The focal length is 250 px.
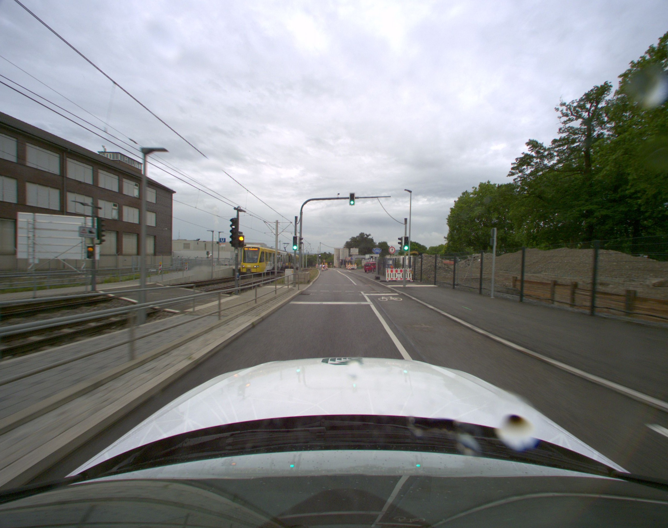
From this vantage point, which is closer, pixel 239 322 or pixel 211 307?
pixel 239 322

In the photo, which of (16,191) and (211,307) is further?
(16,191)

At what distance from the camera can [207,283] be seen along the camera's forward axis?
19.1m

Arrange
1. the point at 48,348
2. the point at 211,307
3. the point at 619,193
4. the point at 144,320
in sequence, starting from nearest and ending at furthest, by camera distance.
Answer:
the point at 48,348 → the point at 144,320 → the point at 211,307 → the point at 619,193

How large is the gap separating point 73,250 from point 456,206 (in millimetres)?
78835

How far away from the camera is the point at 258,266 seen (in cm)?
2921

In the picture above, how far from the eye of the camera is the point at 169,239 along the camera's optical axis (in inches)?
2048

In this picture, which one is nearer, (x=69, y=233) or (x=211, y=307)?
(x=211, y=307)

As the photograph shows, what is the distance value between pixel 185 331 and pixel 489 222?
80.2 metres

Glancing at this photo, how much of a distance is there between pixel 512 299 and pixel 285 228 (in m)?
28.9

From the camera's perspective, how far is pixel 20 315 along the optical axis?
7756 mm

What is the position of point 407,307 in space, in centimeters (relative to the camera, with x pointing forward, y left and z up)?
(843, -233, -151)

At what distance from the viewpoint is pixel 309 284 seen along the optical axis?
17426 mm

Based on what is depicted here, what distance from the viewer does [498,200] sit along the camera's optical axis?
3805 centimetres

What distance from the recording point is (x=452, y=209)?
7703cm

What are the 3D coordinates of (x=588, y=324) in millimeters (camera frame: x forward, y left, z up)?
(5804, -5803, -1423)

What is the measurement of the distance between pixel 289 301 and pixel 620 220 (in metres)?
44.1

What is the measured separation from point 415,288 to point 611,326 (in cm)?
943

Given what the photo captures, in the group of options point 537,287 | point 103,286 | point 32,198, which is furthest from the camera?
point 32,198

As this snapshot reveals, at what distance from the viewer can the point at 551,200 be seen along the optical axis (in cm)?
3660

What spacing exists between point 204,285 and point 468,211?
72.9 meters

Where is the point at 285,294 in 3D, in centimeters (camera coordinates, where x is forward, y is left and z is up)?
(1137, 241, -141)

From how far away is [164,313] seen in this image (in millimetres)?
8177
